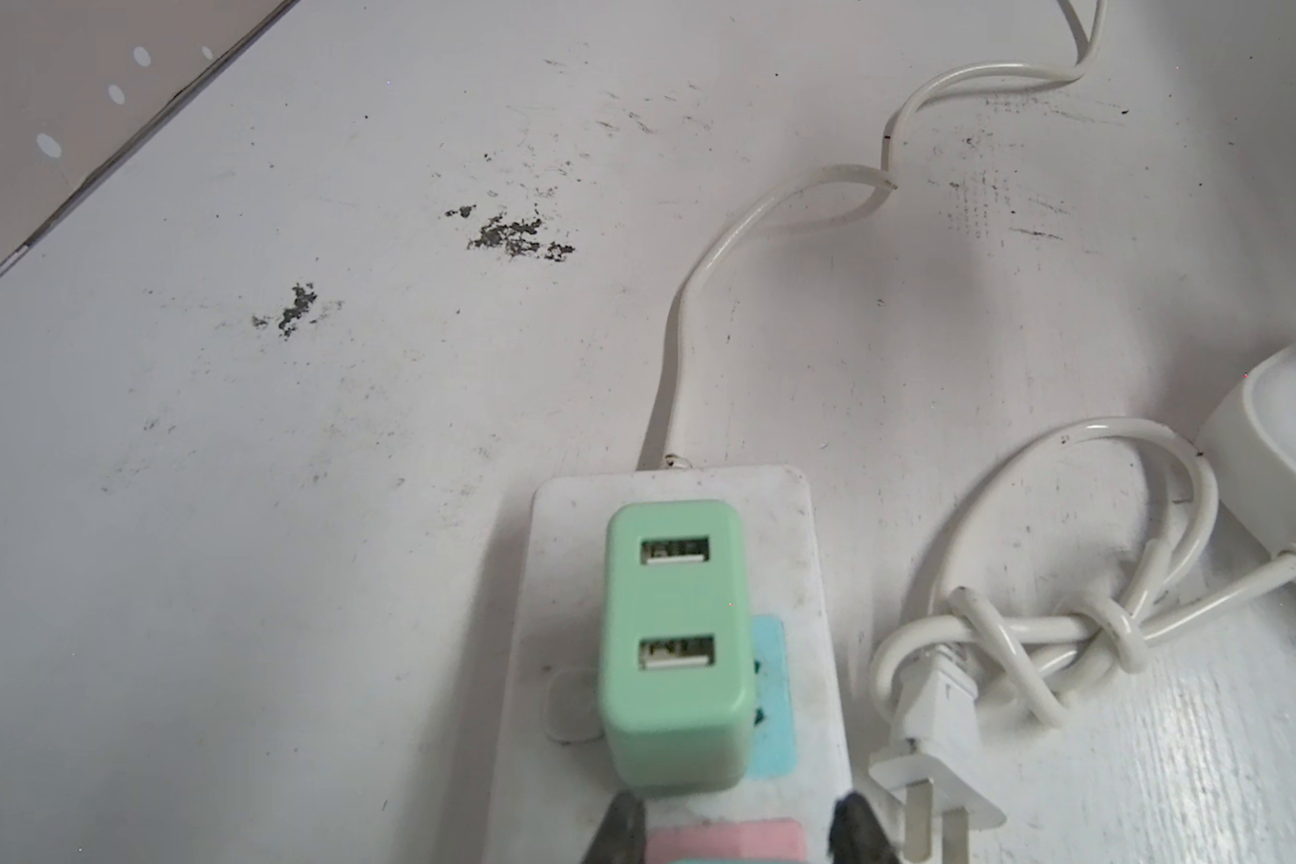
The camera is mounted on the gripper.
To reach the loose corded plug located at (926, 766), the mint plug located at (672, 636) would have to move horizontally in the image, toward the right.
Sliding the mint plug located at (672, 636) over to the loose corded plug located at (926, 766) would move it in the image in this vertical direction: down.
